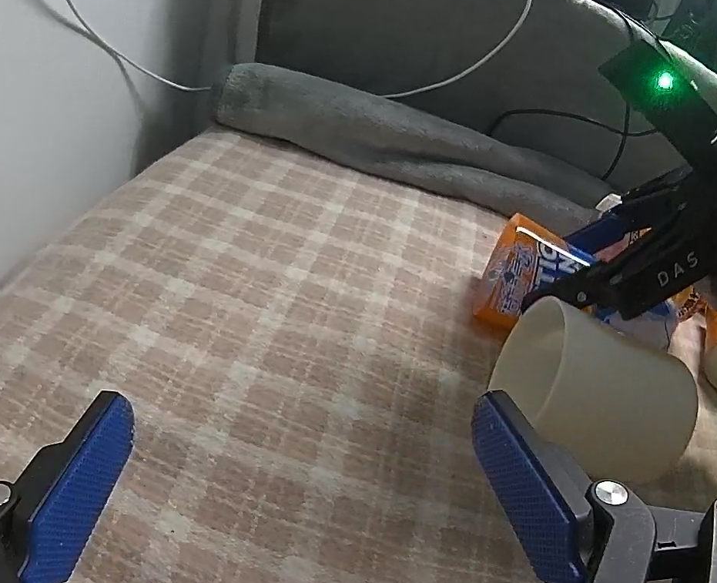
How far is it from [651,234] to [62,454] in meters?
0.23

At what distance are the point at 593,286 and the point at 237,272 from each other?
18.4cm

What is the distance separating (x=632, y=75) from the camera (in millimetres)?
165

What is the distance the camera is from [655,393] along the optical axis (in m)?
0.18

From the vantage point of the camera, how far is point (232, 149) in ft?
1.13

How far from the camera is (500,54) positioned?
346 millimetres

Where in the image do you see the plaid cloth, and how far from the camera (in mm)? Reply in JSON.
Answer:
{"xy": [236, 333], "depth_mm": 223}

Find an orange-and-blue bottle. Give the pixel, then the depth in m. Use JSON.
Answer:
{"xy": [529, 271], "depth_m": 0.249}

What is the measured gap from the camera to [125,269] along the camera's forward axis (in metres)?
0.23

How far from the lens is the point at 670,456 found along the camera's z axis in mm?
183

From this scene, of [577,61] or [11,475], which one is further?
[577,61]

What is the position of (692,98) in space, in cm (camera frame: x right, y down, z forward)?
(14.6, -7.8, 15.3)

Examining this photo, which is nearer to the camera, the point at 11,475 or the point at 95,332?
the point at 11,475

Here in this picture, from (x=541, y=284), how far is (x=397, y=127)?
0.18 meters

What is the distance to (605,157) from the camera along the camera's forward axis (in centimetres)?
37.4

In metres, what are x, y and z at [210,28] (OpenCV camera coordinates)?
(-0.134, -0.248, 0.381)

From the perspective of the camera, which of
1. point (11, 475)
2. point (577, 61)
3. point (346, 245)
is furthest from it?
point (577, 61)

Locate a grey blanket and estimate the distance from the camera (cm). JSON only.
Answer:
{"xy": [390, 140], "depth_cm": 36.1}

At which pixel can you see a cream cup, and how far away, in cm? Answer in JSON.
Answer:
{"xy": [598, 383], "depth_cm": 17.6}

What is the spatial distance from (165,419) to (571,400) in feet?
0.54

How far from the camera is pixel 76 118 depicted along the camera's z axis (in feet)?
0.87
